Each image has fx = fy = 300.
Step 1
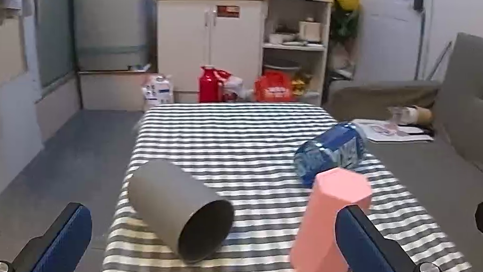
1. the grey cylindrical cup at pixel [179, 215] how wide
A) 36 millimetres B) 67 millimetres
B)
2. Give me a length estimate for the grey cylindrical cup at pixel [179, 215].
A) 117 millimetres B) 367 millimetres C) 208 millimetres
A)
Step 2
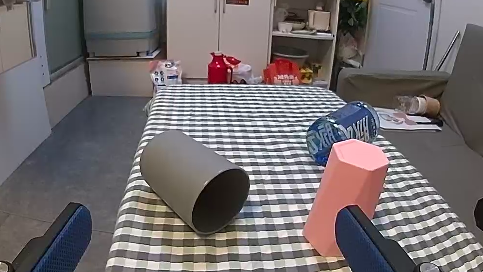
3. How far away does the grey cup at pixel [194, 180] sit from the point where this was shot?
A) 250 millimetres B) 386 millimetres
A)
